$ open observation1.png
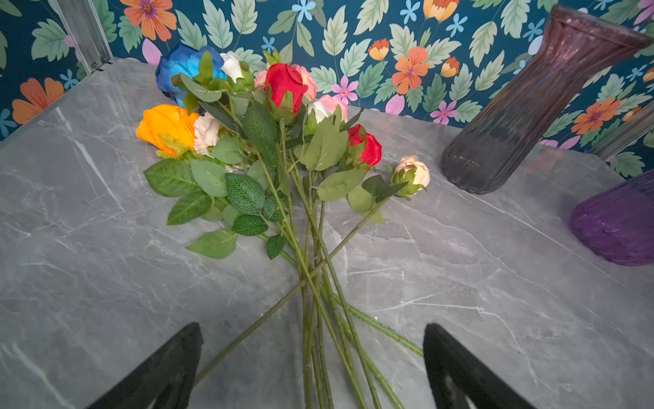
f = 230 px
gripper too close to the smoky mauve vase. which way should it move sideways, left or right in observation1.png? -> Left.
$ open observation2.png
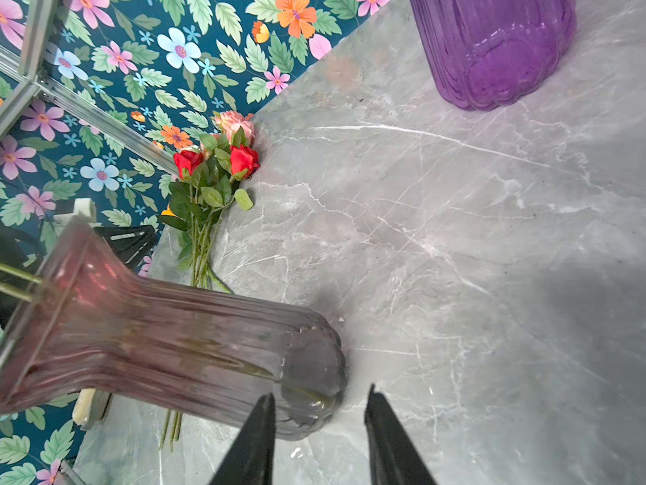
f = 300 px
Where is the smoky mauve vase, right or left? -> Left.
